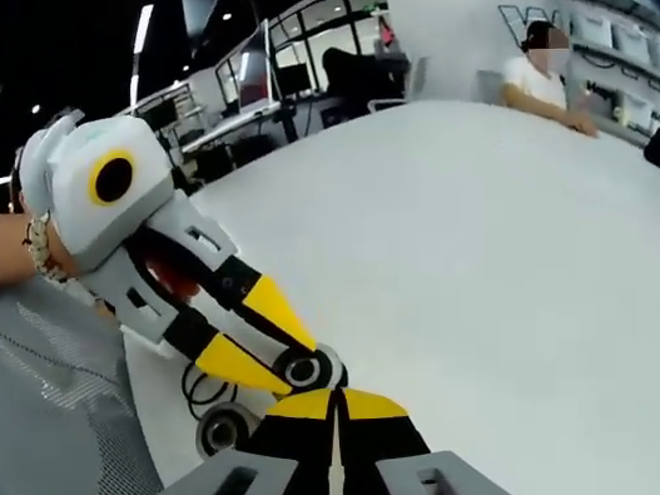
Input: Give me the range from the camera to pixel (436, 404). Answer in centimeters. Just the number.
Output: 11
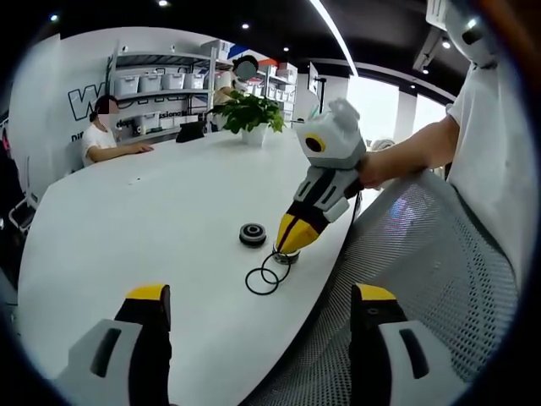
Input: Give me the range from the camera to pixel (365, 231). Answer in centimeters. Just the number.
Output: 29
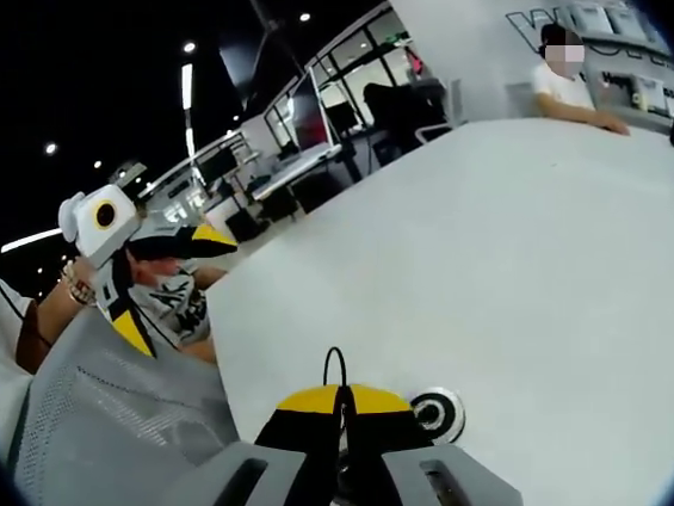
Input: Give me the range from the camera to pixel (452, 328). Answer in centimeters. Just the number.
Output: 18
